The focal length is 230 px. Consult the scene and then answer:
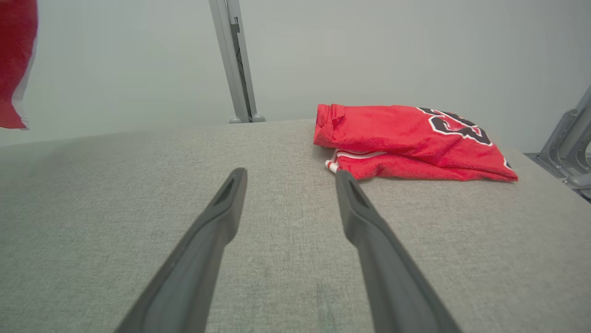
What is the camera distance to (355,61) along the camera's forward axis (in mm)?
591

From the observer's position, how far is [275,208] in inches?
8.46

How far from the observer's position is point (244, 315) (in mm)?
147

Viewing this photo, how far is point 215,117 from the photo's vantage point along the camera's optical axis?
0.68 m

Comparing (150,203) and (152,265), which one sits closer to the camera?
(152,265)

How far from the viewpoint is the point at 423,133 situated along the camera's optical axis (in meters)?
0.25

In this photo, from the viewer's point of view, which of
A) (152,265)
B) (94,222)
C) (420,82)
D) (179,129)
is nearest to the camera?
(152,265)

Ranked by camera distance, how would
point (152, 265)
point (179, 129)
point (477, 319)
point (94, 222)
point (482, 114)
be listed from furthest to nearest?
point (482, 114) → point (179, 129) → point (94, 222) → point (152, 265) → point (477, 319)

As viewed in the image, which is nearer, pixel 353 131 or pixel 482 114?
pixel 353 131

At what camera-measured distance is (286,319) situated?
0.472ft

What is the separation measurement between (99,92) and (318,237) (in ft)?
2.58

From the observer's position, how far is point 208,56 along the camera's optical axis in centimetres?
57.9

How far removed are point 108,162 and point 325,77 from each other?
52.3cm

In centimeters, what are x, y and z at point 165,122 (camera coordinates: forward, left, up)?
(69.2, 39.4, 12.9)

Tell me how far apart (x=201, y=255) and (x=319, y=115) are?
26.6 centimetres

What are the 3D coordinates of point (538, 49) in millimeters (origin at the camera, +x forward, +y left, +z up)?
(551, -653, 304)

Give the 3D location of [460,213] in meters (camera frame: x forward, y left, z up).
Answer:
(0.200, -0.153, -0.045)

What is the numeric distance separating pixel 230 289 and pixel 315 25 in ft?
1.92

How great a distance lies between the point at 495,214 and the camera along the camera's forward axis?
0.20 metres

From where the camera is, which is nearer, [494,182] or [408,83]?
[494,182]

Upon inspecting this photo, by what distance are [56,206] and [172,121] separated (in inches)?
19.66

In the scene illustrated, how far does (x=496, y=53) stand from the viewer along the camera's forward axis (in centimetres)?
56.5

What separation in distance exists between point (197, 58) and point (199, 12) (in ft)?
0.35
